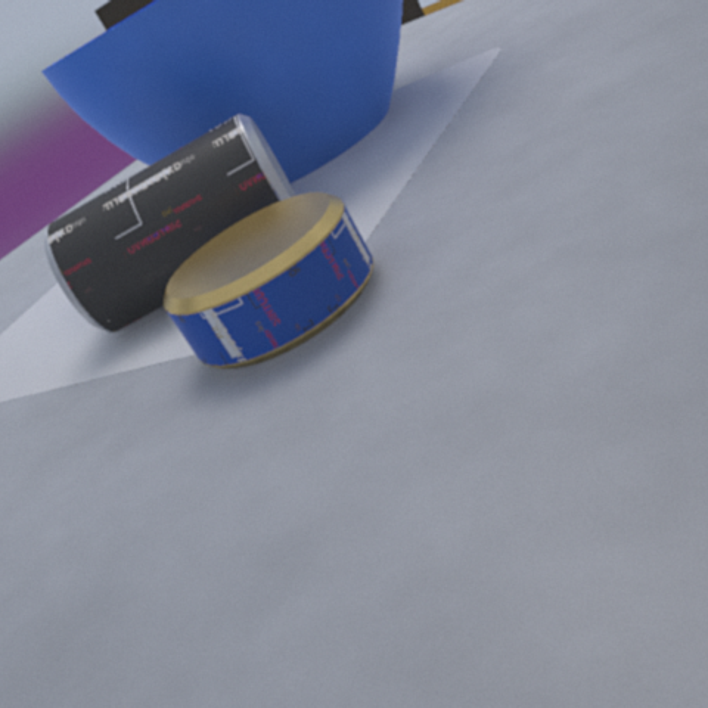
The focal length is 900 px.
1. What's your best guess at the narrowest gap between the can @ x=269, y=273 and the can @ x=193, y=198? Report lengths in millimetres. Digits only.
29
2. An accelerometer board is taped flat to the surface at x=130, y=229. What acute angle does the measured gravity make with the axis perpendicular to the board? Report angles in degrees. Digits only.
61
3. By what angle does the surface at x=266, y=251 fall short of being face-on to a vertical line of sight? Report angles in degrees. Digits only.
0
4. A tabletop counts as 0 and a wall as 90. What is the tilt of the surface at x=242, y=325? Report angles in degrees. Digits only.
90
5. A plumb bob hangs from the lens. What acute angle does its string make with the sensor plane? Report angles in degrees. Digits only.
25
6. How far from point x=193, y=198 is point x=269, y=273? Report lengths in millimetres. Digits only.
119
